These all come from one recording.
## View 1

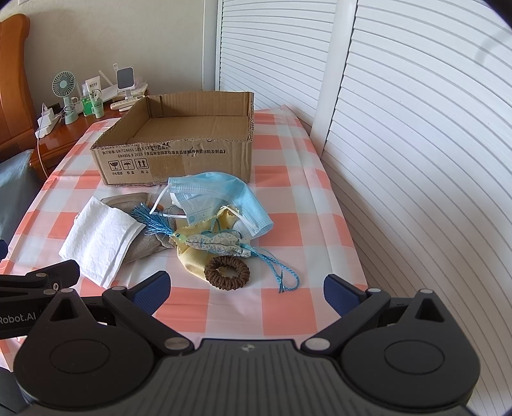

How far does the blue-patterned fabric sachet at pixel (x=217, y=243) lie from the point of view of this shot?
24.8 centimeters

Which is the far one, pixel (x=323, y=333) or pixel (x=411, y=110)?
Pixel (x=411, y=110)

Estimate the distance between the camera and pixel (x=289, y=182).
37.7 centimeters

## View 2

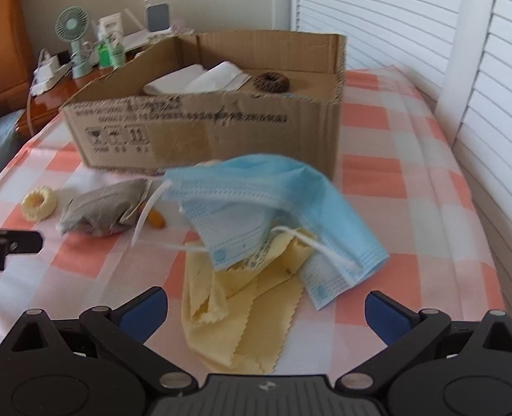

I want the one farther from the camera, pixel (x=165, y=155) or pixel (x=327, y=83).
Pixel (x=327, y=83)

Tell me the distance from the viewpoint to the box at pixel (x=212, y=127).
22.5 centimeters

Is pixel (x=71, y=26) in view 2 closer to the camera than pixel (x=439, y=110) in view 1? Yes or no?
No

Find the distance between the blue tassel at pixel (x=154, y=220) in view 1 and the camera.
28.3 centimeters

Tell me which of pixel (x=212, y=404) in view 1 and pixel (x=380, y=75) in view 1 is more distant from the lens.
Pixel (x=380, y=75) in view 1

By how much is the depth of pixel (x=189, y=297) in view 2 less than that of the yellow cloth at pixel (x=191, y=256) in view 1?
8.2 centimeters

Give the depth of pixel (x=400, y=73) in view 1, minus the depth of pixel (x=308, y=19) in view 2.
-54.2 centimeters

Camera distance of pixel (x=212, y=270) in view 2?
17.2 centimeters

